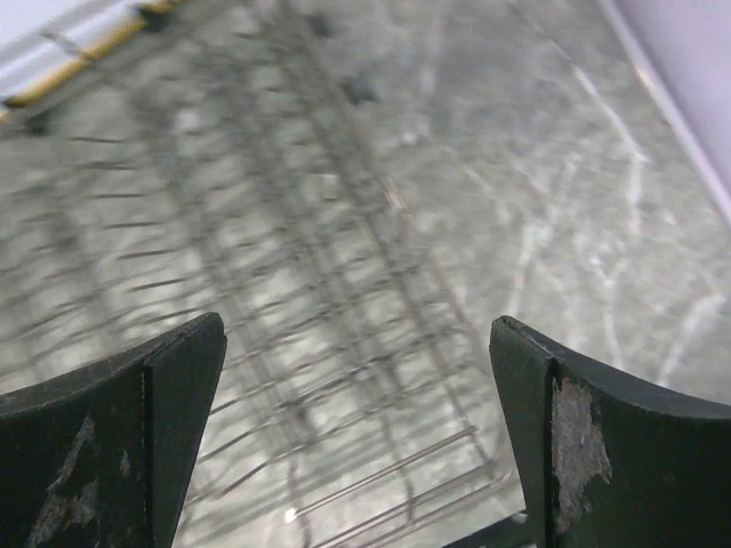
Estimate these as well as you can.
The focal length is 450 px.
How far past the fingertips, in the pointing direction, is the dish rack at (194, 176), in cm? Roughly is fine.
24 centimetres
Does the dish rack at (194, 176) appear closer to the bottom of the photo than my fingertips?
no
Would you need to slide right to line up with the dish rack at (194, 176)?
no
